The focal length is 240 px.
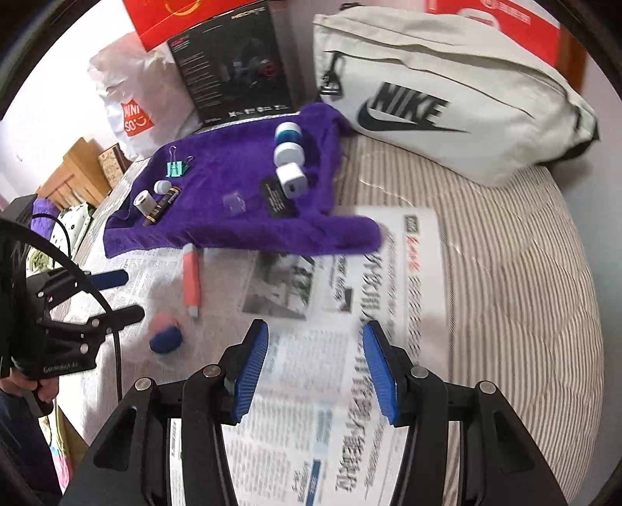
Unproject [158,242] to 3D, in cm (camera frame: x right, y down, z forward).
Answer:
(-19.7, -2.8, 25.1)

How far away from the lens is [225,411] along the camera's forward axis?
0.062 m

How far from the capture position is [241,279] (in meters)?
0.222

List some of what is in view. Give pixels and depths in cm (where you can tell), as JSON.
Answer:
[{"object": "white Nike bag", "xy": [446, 97], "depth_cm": 18.1}, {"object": "black box", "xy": [233, 62]}, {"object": "spread newspaper", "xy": [350, 311], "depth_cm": 18.9}]

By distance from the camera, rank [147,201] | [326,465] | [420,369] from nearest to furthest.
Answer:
[420,369]
[326,465]
[147,201]

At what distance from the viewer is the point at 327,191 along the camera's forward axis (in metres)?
0.213

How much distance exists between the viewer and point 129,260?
26.7 centimetres

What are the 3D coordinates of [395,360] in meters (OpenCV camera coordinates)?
(0.031, 0.037, 0.084)

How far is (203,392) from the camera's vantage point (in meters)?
0.063

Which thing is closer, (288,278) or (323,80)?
(288,278)

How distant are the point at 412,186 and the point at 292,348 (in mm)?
214

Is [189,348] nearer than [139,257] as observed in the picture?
Yes

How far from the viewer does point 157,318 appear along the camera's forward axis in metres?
0.193

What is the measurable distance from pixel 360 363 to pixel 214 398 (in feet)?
0.410

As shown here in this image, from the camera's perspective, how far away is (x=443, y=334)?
0.542 ft

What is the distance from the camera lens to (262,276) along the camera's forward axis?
220mm

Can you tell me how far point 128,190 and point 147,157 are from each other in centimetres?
10.8

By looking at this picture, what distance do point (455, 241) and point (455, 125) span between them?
13.1 centimetres
